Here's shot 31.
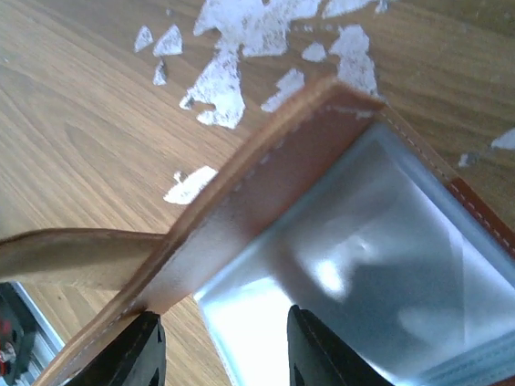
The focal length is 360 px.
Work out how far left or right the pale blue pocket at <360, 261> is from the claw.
3.9 centimetres right
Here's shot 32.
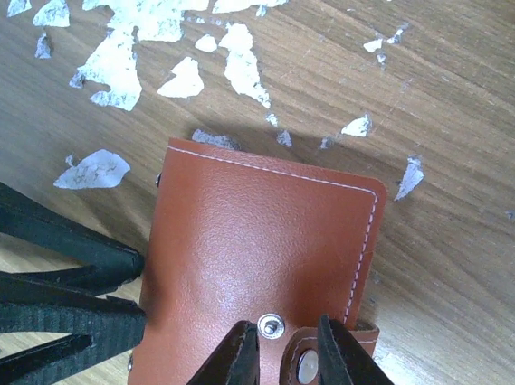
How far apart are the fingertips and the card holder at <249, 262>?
2.7 centimetres
